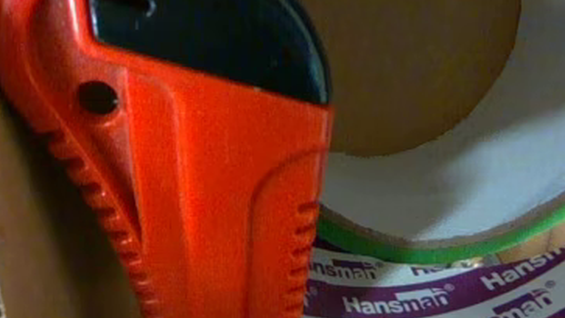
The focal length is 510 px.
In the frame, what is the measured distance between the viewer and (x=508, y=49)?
0.15 metres

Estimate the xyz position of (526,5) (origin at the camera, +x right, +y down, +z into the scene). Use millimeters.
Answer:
(67, -42, 149)

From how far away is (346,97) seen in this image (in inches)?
6.00

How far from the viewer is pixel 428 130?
160 mm

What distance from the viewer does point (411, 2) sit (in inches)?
5.72

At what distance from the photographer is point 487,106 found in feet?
0.52

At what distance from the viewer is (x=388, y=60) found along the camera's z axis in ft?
0.49

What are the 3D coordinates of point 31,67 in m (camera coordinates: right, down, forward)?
(-0.029, -0.011, 0.055)

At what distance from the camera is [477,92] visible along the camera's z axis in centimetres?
15.8

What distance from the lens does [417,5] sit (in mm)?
146

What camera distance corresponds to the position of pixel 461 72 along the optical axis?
0.15 metres
